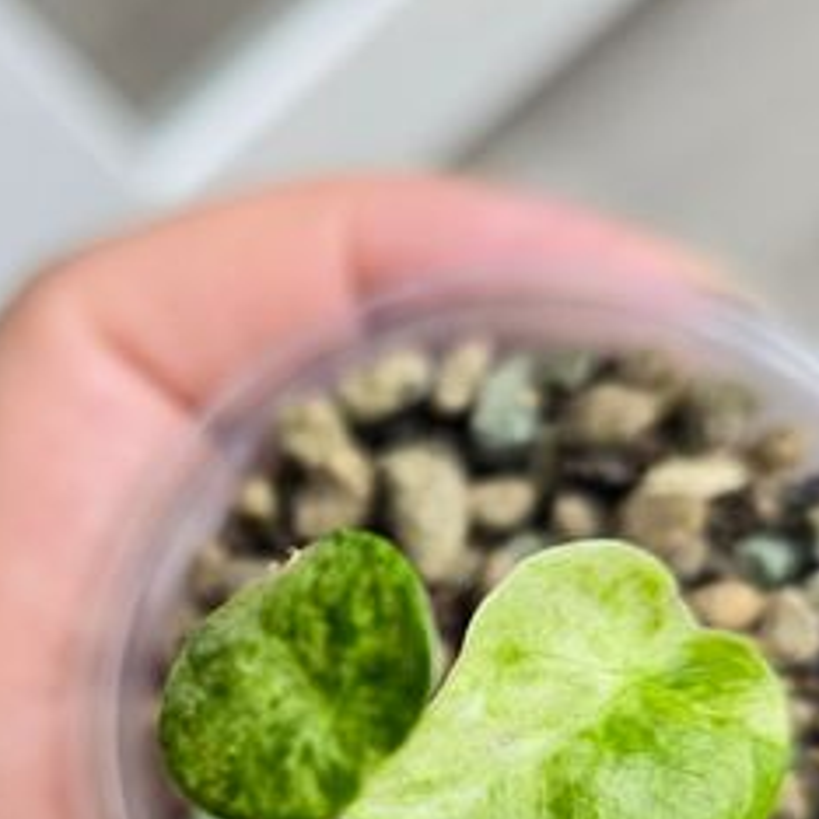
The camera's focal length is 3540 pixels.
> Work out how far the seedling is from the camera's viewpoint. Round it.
23cm
